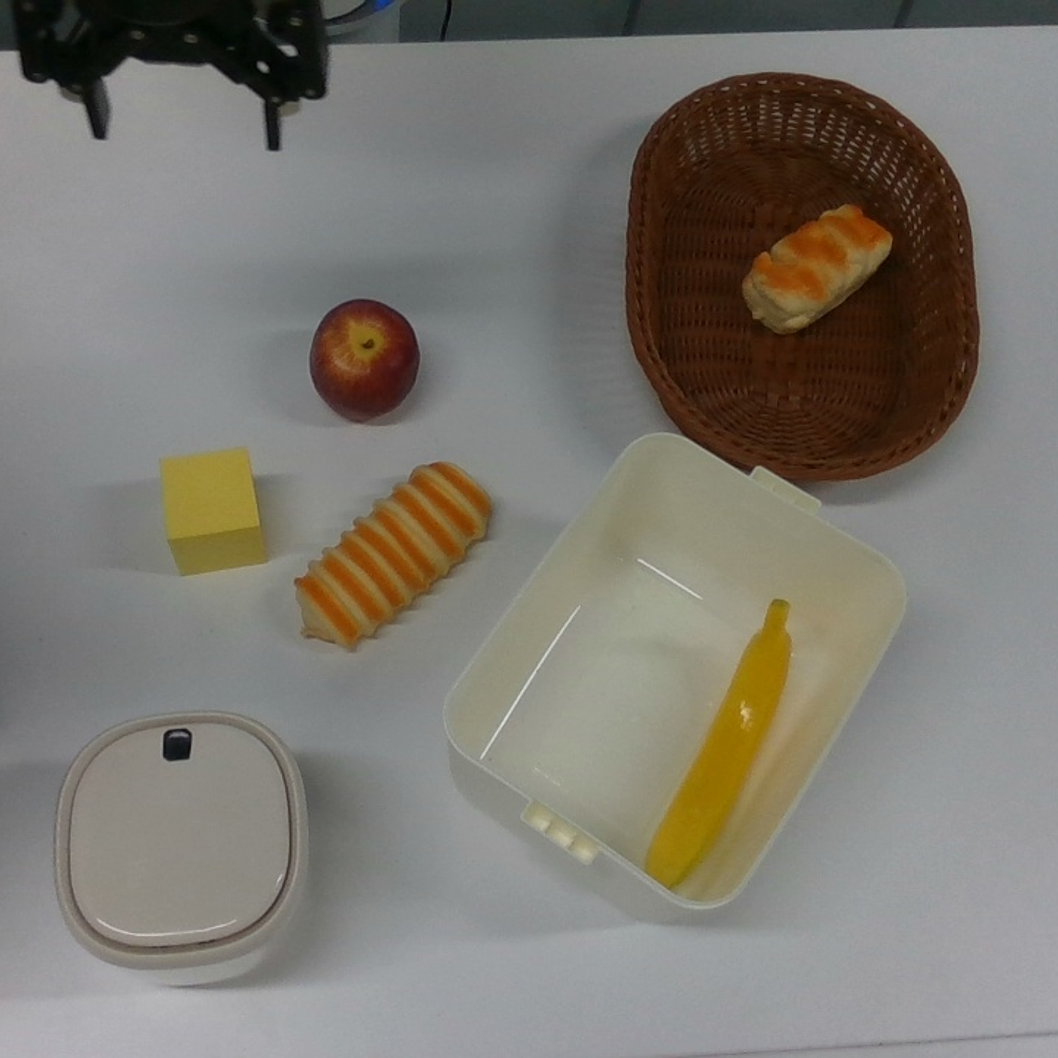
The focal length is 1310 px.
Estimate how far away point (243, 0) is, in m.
0.61
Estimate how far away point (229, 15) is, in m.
0.61
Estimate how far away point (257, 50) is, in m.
0.64
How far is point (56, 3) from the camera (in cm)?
61.6
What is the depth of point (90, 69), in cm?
64.6
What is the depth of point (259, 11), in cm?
61.5
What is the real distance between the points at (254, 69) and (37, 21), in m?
0.10
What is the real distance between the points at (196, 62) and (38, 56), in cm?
7.6
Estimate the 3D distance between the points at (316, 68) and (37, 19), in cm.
13.2
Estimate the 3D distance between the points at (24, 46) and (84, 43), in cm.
3.4
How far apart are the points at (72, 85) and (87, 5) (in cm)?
5.7
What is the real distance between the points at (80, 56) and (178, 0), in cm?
10.8
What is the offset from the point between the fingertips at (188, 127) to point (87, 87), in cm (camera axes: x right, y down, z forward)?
-4.3, -0.6, -4.5
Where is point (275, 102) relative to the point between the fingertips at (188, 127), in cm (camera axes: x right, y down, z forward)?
5.1, 0.0, -4.0
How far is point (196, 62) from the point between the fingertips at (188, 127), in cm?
6.5
